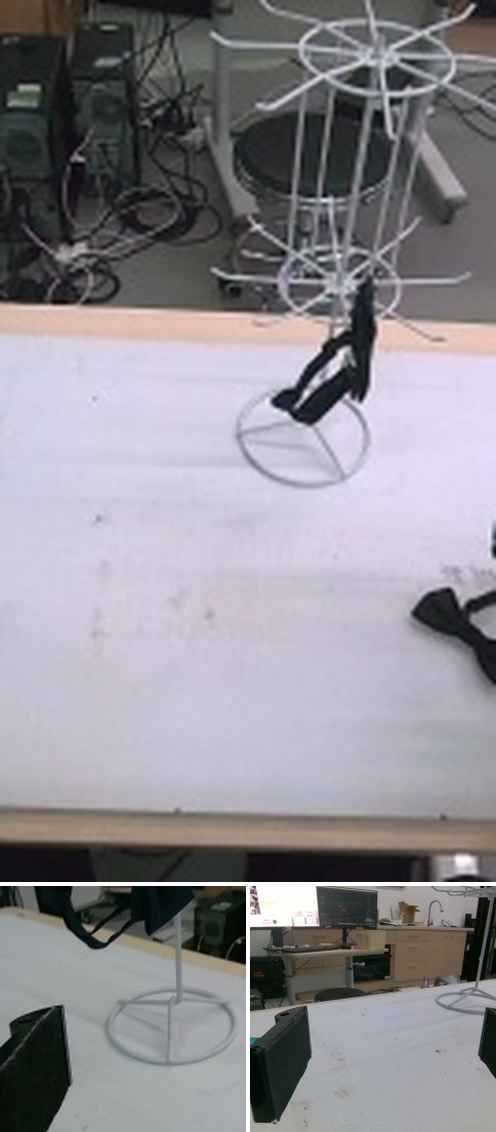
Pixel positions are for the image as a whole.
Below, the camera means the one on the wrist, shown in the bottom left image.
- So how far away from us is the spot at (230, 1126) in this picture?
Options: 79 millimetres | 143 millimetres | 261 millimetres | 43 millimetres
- 261 millimetres
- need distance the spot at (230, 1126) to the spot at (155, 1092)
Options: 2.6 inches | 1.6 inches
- 2.6 inches
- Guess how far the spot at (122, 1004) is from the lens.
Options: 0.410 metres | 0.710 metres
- 0.410 metres
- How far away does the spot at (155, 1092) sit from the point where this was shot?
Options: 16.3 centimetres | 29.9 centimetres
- 29.9 centimetres
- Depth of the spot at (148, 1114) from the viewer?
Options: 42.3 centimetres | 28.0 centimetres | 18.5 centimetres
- 28.0 centimetres
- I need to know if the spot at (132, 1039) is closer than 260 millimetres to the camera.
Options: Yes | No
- No
